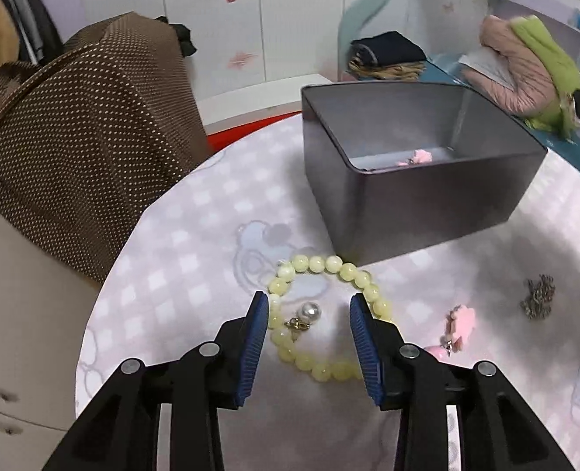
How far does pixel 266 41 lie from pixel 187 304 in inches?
48.08

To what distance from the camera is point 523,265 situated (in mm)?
130

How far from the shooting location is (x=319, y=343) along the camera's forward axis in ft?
0.398

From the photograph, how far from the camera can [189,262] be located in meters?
0.157

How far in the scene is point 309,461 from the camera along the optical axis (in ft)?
0.283

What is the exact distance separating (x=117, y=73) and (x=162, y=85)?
0.189 m

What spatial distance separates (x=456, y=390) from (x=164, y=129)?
54.9 cm

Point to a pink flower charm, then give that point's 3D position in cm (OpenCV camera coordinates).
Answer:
(462, 323), at (9.0, 4.7, 11.5)

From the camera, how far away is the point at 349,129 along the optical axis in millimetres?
178

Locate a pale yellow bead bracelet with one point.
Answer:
(331, 264)

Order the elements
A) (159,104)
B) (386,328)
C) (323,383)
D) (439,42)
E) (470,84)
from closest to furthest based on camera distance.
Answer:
(386,328)
(323,383)
(159,104)
(470,84)
(439,42)

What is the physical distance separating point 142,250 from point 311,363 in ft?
0.433

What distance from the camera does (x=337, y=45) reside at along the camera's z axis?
1.059 meters

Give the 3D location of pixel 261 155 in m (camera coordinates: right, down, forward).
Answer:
(-0.024, -0.066, 0.215)

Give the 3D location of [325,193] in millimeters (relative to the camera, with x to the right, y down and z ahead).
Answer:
(20, -23, 147)

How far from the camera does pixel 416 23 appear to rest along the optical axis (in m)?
0.999

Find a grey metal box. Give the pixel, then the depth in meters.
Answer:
(418,196), 0.108 meters

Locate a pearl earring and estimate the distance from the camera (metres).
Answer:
[311,312], 0.131 metres

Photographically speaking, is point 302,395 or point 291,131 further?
point 291,131

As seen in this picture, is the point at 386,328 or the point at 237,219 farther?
the point at 237,219

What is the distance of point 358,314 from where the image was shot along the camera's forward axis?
10.3 cm
